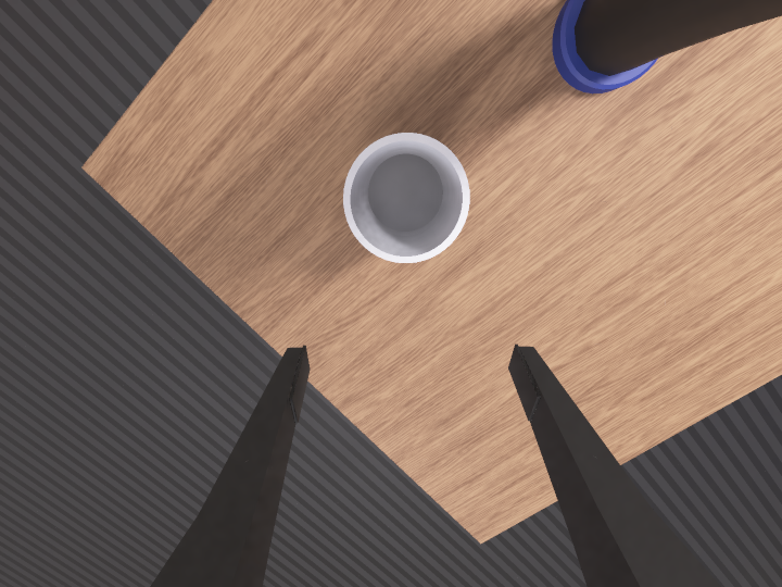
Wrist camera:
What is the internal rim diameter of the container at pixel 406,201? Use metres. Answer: 0.078
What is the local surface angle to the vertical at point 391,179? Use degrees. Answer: 90
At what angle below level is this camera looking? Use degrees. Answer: 72
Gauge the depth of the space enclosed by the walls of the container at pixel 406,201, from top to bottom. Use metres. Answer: 0.108
